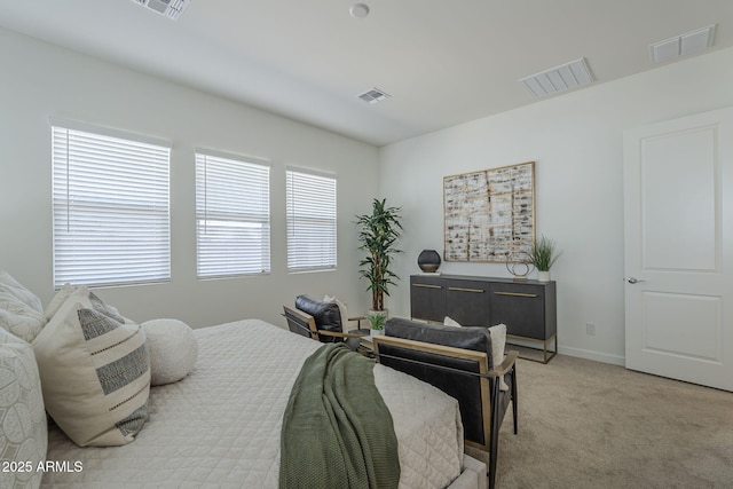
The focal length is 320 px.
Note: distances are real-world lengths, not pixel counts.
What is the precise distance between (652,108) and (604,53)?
2.80 feet

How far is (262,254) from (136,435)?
306 centimetres

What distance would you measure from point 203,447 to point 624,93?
4515 millimetres

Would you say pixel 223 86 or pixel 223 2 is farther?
pixel 223 86

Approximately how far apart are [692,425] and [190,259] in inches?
175

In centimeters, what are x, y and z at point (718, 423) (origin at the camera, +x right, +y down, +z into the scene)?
(247, 125, 227)

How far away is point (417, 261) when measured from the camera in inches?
197

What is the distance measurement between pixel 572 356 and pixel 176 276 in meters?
4.40

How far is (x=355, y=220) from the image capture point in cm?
525

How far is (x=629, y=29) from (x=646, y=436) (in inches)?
118

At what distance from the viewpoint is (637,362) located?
3162 mm

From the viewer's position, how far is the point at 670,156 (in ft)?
9.86

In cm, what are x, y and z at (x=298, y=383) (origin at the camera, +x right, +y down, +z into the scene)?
(-32, 65, 152)

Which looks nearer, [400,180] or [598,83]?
[598,83]

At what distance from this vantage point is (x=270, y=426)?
3.94 ft

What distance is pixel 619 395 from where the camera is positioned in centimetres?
270

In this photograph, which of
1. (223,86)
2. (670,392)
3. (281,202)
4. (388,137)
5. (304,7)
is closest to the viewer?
(304,7)

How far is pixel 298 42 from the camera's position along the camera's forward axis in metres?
2.70

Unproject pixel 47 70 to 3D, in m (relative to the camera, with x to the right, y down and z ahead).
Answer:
(-2.62, -1.43, 2.67)

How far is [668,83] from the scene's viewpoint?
3.12 metres

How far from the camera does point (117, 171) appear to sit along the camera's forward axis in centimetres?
303

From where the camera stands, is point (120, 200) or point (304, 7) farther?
point (120, 200)

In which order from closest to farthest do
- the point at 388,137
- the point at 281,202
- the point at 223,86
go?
the point at 223,86
the point at 281,202
the point at 388,137
